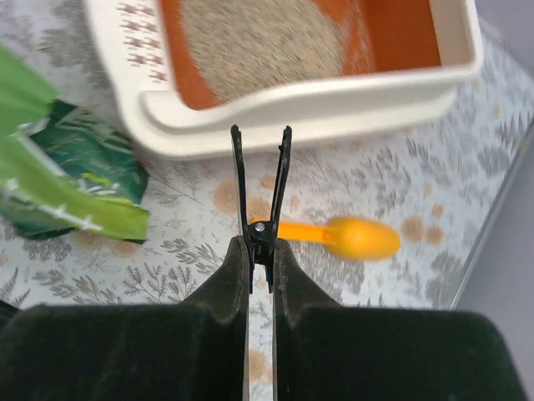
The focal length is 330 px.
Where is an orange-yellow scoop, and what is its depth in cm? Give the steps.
Position in the image: (349, 237)
Endpoints: (339, 217), (339, 256)
Apparent size = 256 - 217 = 39 px
True size ≈ 5.3 cm
Distance from the camera = focal length * true size / apparent size = 330 * 5.3 / 39 = 44.8 cm
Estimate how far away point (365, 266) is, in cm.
47.4
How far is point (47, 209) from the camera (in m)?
0.219
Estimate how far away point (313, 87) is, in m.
0.281
